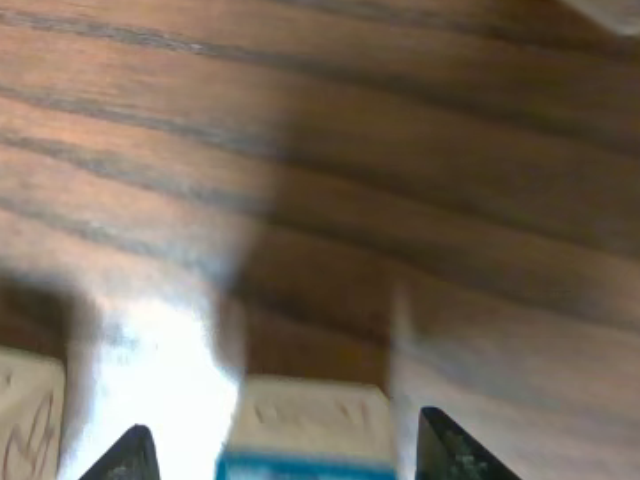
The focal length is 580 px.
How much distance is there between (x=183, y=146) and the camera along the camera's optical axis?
0.367 feet

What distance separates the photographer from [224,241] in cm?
11.4

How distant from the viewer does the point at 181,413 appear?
0.119 meters

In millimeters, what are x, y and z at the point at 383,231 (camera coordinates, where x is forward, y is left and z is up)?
(113, -12, 2)

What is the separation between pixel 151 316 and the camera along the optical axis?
0.382 feet

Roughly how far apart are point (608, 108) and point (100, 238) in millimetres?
100

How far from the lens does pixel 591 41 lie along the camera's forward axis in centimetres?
10.8

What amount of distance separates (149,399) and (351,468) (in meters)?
0.053

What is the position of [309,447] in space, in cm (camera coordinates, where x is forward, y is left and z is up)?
(8.9, 0.2, -3.2)

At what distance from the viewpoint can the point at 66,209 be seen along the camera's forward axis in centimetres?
11.4

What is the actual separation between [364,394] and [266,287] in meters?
0.029

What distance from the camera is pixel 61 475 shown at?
12.2 centimetres

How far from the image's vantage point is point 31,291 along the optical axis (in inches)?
4.59

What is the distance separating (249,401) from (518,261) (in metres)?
0.057

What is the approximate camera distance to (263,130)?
111 millimetres

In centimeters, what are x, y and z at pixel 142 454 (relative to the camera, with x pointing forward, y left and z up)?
(8.3, 2.7, -3.2)

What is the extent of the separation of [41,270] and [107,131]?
32 millimetres
